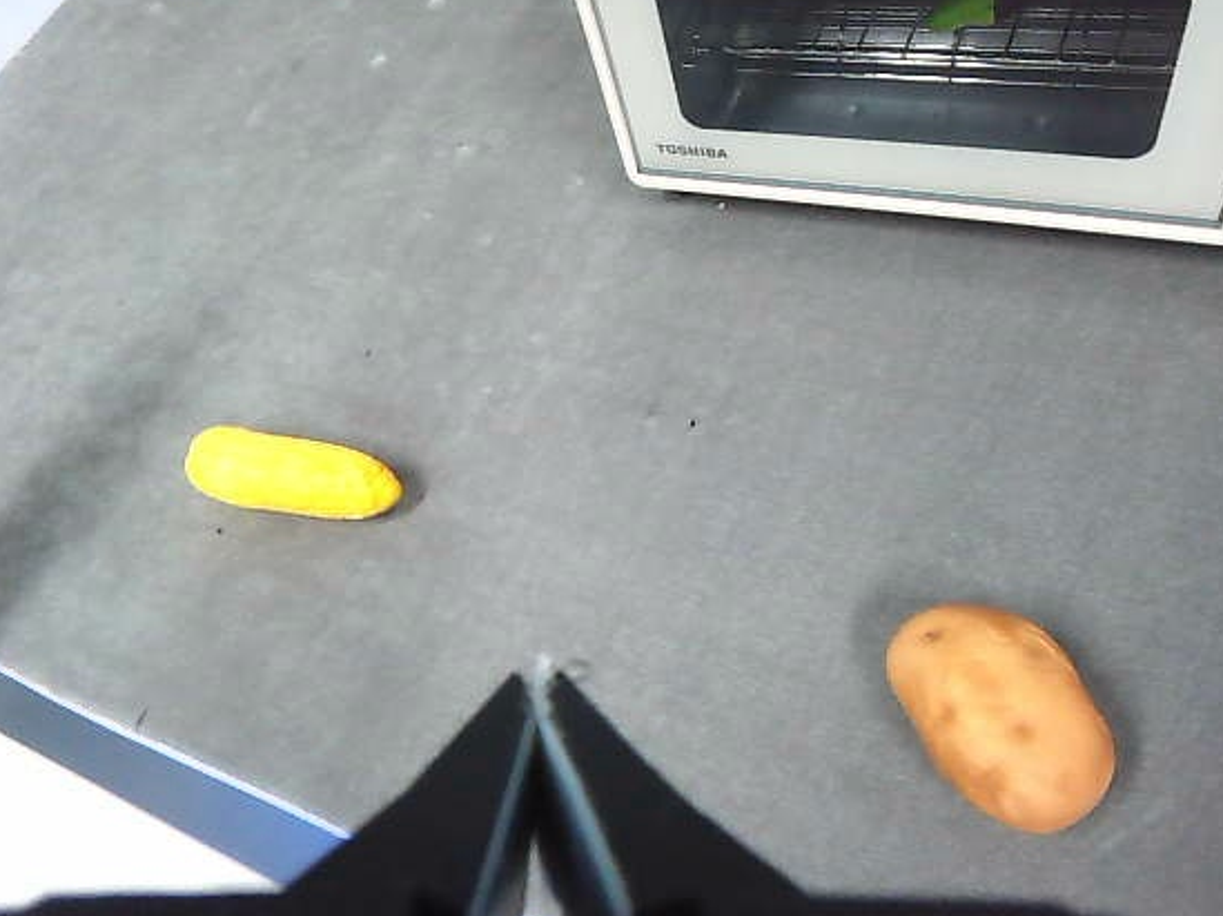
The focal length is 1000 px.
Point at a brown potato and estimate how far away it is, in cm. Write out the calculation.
Position in the image: (1003, 712)
Edge pixels: (929, 757), (1077, 671)
Span in the image = √((1077 - 929)² + (757 - 671)²) = 171 px
Actual span ≈ 6.1 cm
Distance from the camera = focal length × actual span / span in the image = 1000 × 6.1 / 171 = 35.7 cm
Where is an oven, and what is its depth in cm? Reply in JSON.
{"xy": [903, 81], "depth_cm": 51.9}
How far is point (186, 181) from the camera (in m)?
0.765
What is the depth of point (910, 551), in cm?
45.9
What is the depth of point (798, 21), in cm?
51.9
